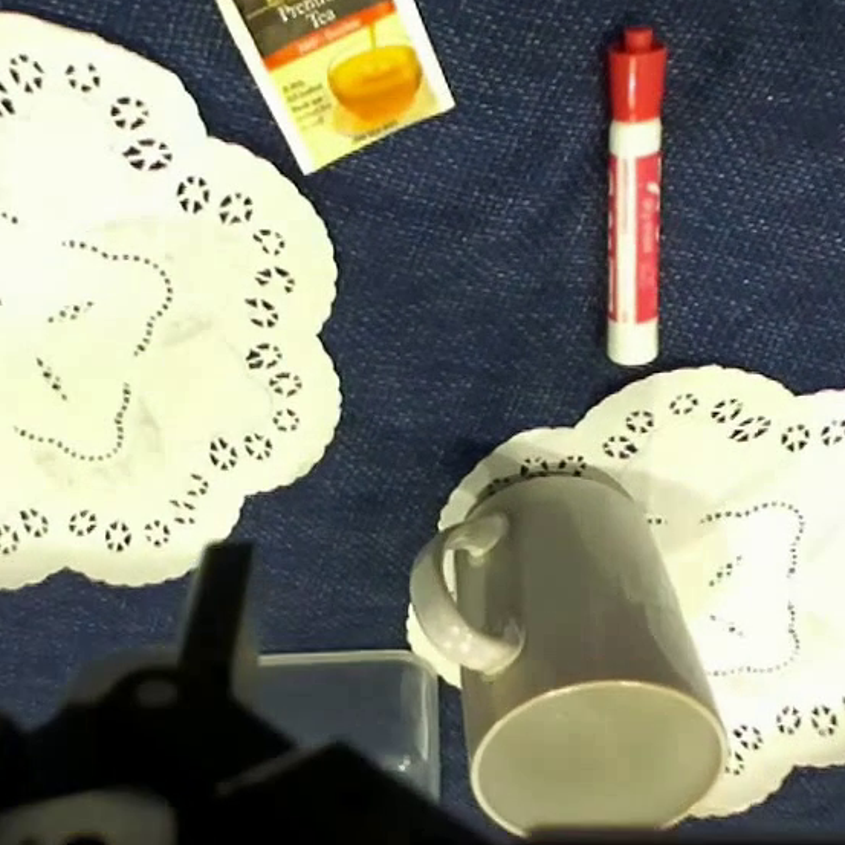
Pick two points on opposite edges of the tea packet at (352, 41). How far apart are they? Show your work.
Real span ≈ 5.5 cm
Opposite edges: (259, 85), (417, 12)
Apparent span = √((417 - 259)² + (85 - 12)²) = 174 px
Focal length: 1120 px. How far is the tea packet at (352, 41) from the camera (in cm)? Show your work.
Distance = focal length × real span / apparent span = 1120 × 5.5 / 174 = 35.4 cm
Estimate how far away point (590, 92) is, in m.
0.37
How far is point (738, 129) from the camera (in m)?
0.38
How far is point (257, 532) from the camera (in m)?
0.47
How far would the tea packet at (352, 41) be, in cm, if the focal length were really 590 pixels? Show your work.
Distance = focal length × real span / apparent span = 590 × 5.5 / 174 = 18.6 cm
